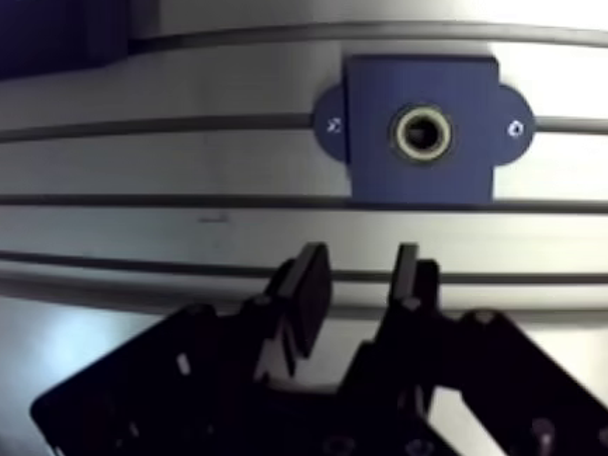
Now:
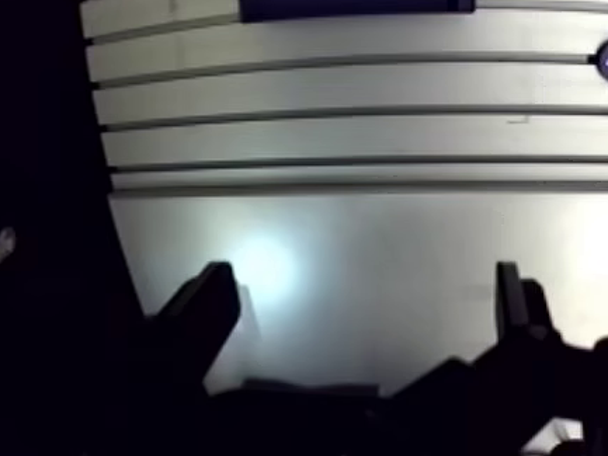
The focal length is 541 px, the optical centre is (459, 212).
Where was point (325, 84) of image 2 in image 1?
[4, 165]
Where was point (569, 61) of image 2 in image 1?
[274, 125]
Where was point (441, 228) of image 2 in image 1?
hidden
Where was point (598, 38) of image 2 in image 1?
[317, 85]
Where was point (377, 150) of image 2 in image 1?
[66, 249]
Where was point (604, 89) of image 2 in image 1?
[336, 168]
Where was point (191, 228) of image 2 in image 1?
out of view
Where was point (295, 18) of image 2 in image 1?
out of view
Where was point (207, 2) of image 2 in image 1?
out of view
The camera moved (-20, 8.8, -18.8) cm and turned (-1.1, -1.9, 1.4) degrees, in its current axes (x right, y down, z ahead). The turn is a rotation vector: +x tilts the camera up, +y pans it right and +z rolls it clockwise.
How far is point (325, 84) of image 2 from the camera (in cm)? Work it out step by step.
Same point in image 1: (4, 165)
Lens distortion: too large to triangulate
Estimated depth: about 48.8 cm
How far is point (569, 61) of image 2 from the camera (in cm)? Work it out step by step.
Same point in image 1: (274, 125)
Lens distortion: too large to triangulate
Estimated depth: about 48.3 cm
